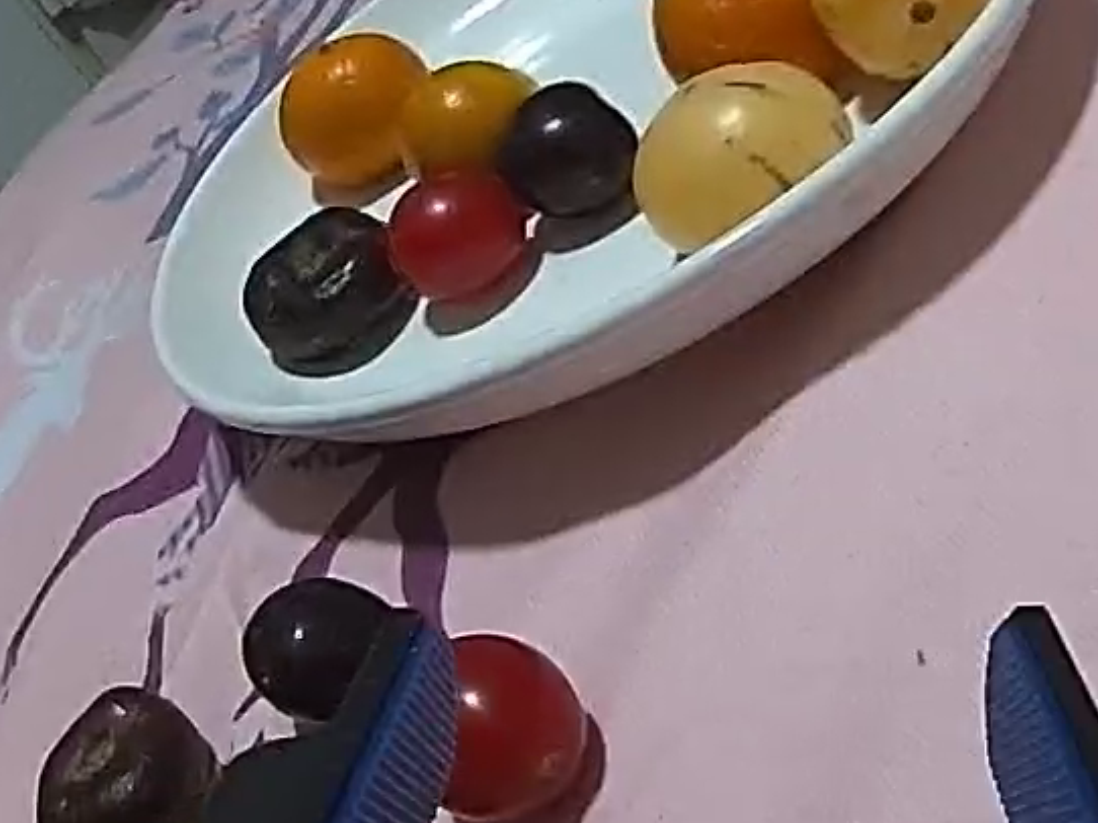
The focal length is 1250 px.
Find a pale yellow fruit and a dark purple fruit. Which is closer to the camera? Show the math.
Pale yellow fruit: pixel (744, 134), depth ~ 22.7 cm
Dark purple fruit: pixel (329, 298), depth ~ 28.2 cm
Comparison: 22.7 < 28.2
Answer: pale yellow fruit
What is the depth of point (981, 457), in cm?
19.4
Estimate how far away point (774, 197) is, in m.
0.226
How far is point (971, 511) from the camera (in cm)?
18.7
